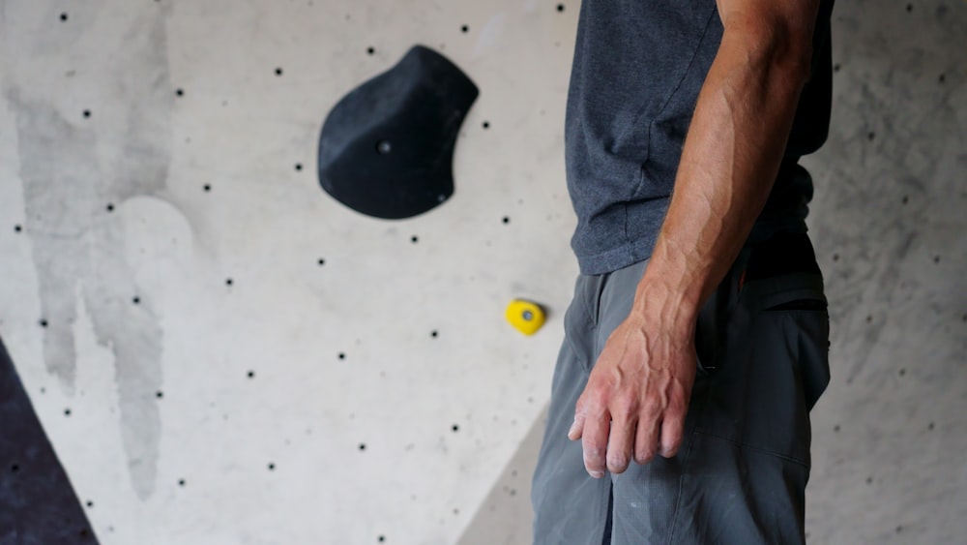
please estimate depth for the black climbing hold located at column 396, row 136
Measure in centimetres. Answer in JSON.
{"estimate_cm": 208.5}
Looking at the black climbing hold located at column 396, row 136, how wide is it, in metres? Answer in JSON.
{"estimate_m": 0.300}
